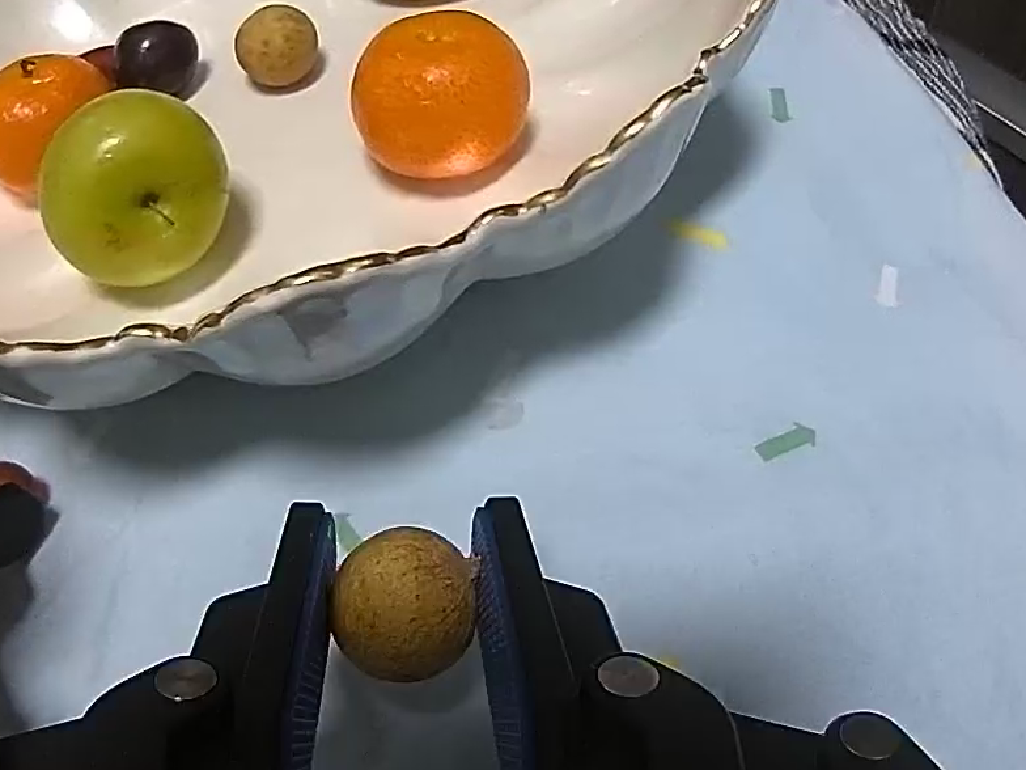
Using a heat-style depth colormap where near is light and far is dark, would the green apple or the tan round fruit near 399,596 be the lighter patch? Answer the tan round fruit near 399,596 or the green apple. the tan round fruit
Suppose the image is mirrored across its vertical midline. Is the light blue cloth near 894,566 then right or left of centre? left
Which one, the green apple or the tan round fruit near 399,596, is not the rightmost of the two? the green apple
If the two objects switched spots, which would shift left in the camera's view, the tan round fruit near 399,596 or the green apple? the tan round fruit
